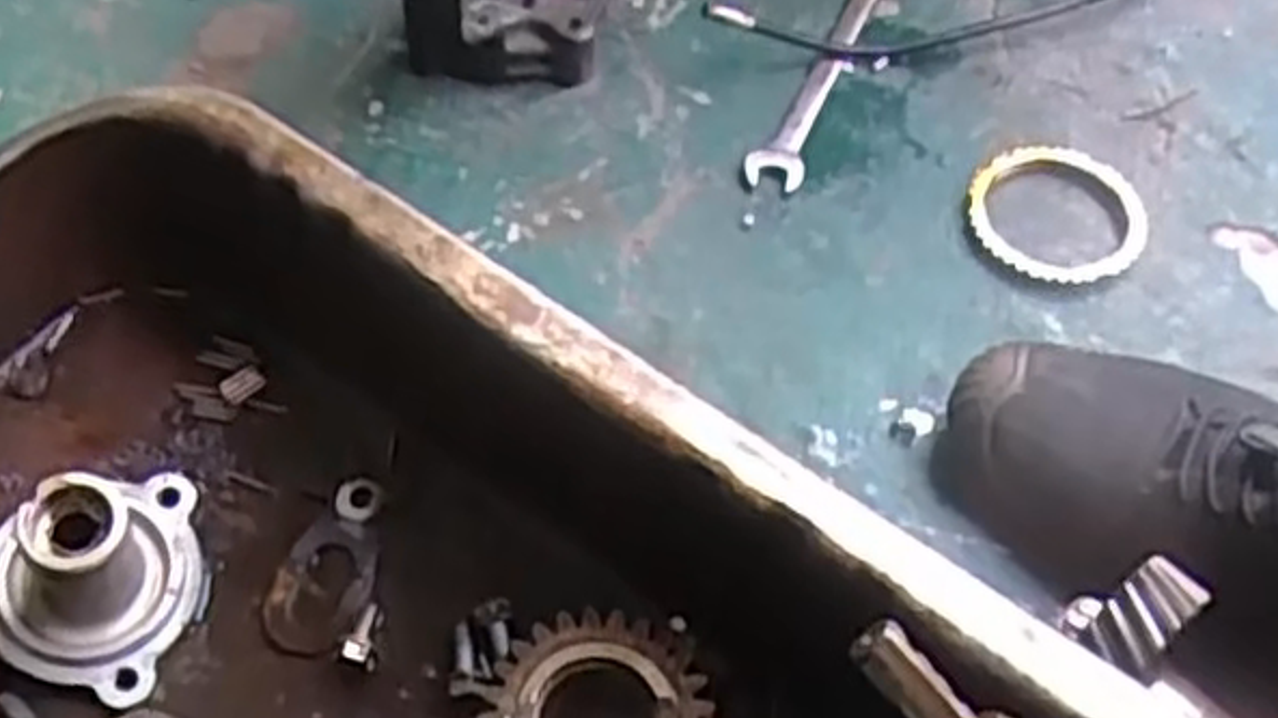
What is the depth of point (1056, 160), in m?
0.64
